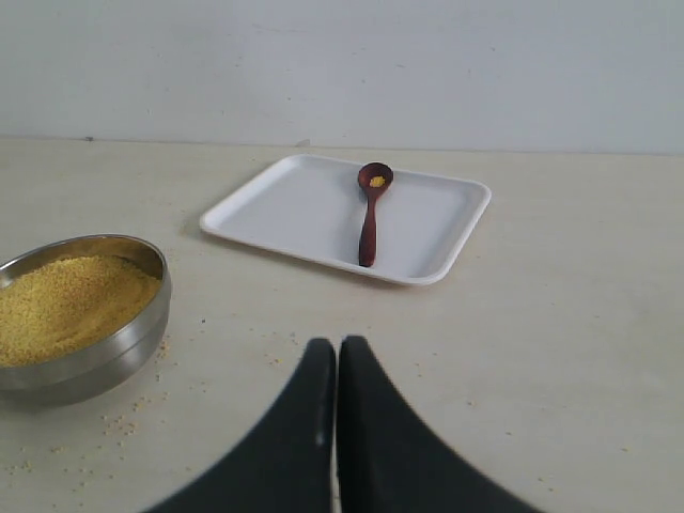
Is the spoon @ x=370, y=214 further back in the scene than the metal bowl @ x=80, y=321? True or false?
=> True
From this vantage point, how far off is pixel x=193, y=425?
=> 338 millimetres
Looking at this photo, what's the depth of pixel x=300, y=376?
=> 95 millimetres
